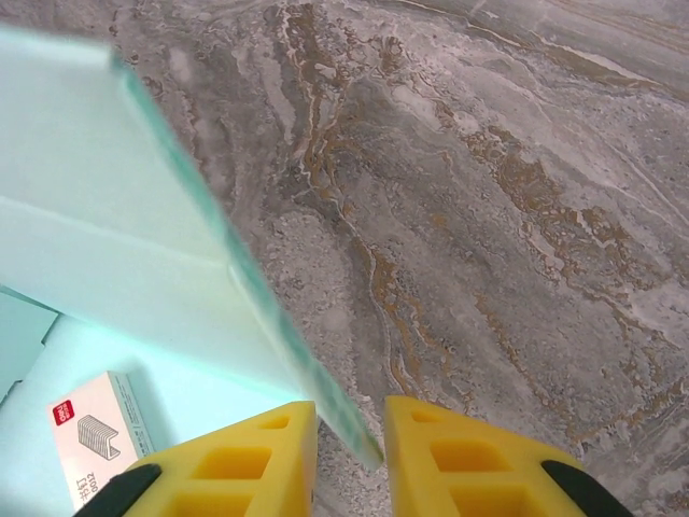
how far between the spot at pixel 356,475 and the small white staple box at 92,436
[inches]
4.5

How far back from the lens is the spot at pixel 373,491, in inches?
7.0

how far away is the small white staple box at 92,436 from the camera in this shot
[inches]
7.0

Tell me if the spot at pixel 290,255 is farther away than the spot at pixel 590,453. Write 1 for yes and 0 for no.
1

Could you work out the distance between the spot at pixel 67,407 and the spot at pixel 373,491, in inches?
5.5

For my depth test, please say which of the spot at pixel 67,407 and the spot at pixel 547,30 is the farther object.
spot at pixel 547,30

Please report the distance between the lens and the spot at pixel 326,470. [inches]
7.2

